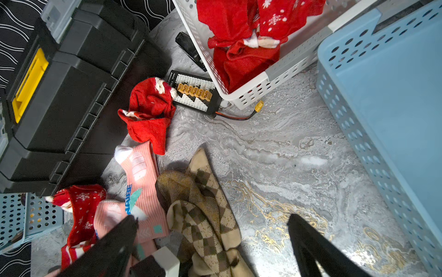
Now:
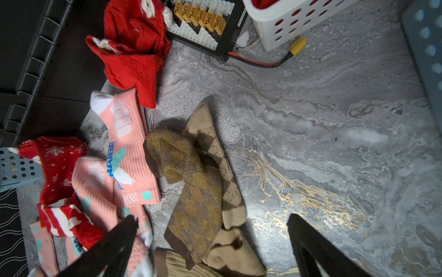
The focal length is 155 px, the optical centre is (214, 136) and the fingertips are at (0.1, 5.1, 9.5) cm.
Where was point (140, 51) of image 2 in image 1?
[154, 115]
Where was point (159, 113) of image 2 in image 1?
[167, 158]
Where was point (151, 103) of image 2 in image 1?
[161, 151]
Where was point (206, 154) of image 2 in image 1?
[205, 187]
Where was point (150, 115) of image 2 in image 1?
[160, 160]
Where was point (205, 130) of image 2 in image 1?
[203, 168]
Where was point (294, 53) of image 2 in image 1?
[257, 110]
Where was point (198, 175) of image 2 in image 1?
[200, 205]
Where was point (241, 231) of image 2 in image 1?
[238, 251]
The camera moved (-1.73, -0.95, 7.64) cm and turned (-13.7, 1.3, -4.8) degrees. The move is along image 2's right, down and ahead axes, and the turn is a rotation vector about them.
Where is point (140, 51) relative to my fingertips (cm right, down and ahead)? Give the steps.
In image 1: (154, 115)
Lens distortion: small, but non-square pixels can throw off triangulation
Estimated depth ≈ 24.2 cm
Right of the camera ≈ -11.6 cm
Down from the camera ≈ -12.4 cm
Offset = (right, down, depth) - fingertips = (-11.6, -12.4, 24.2) - (0.1, 5.1, 9.5) = (-11.7, -17.5, 14.7) cm
Would closing now pinch that exact spot? no
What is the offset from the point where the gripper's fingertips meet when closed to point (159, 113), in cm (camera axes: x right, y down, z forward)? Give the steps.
In image 1: (167, 158)
Lens distortion: small
Without the rotation = (167, 158) rotated by (13.7, -1.3, 4.8) degrees = (163, 117)
Disparity in x = 163 - 159 = 4 px, too small to triangulate
Estimated depth ≈ 27.3 cm
Right of the camera ≈ -9.8 cm
Down from the camera ≈ -3.7 cm
Offset = (right, down, depth) - fingertips = (-9.8, -3.7, 27.3) - (0.1, 5.1, 9.5) = (-9.9, -8.8, 17.8) cm
Would closing now pinch that exact spot? no
